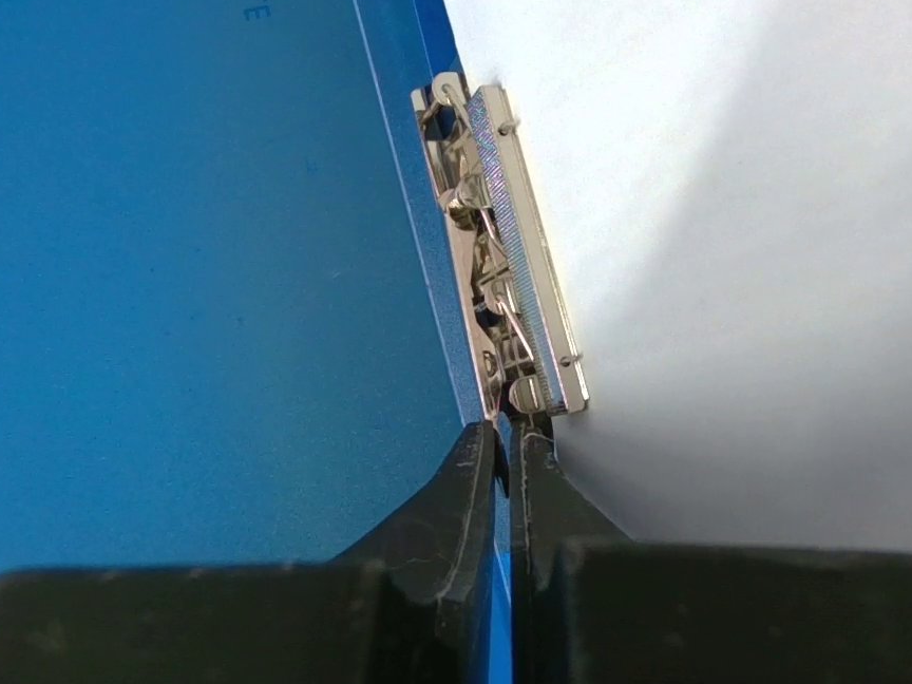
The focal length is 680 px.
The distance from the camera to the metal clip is 0.146 m.
